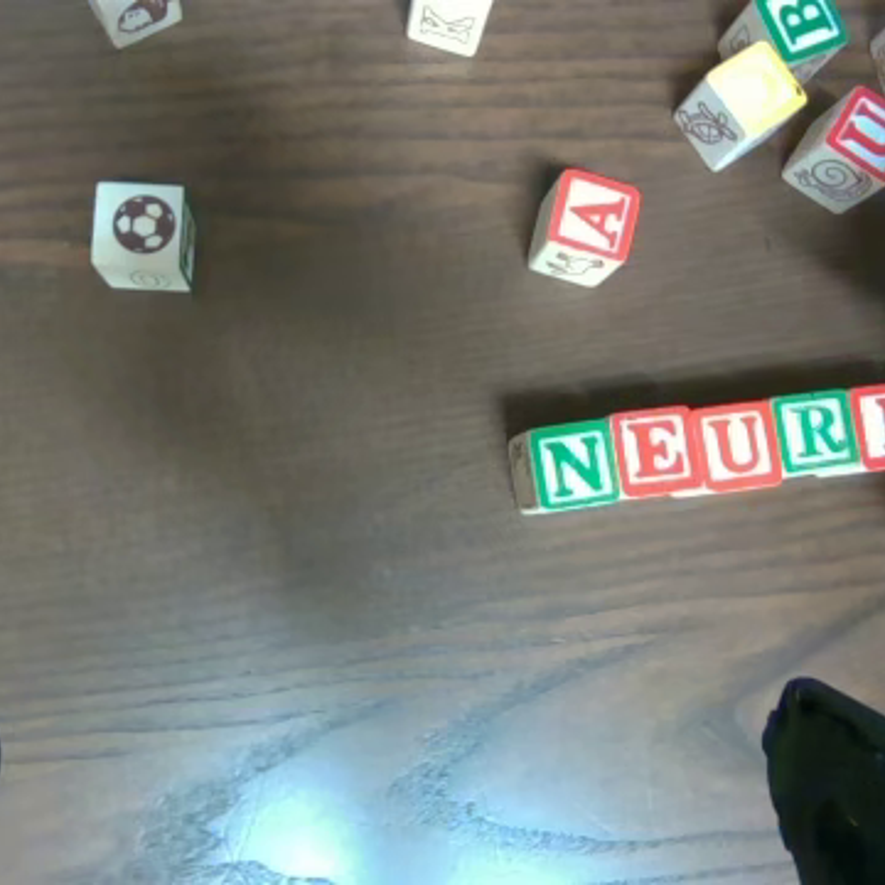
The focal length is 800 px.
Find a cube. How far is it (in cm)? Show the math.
Position in the image: (748, 97)
Edge pixels: (714, 71), (765, 139)
Size in the image = √((765 − 714)² + (139 − 71)²) = 85 px
Physical size ≈ 3.2 cm
Distance = focal length × physical size / size in the image = 800 × 3.2 / 85 = 30.1 cm
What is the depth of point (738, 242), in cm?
32.3
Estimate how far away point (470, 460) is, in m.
0.304
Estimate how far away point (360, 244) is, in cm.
31.1
